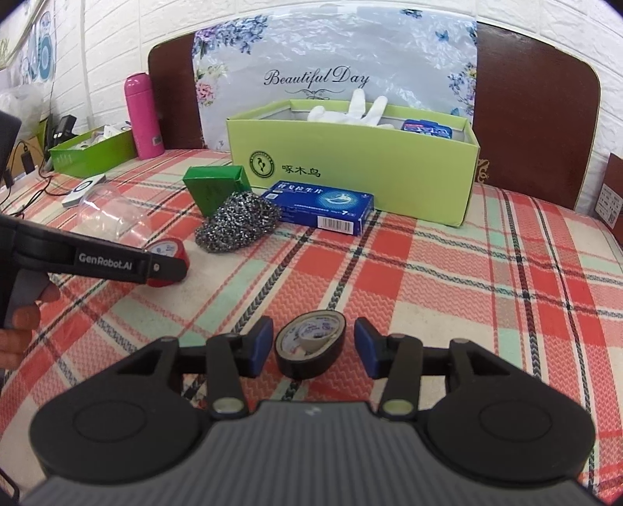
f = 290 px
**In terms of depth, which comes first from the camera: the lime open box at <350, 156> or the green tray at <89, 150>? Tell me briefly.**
It looks like the lime open box is nearer.

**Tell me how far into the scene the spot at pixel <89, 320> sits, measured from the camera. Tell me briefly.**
It's roughly 0.181 m from the lens.

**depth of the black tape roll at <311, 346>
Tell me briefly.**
Close to 0.130 m.

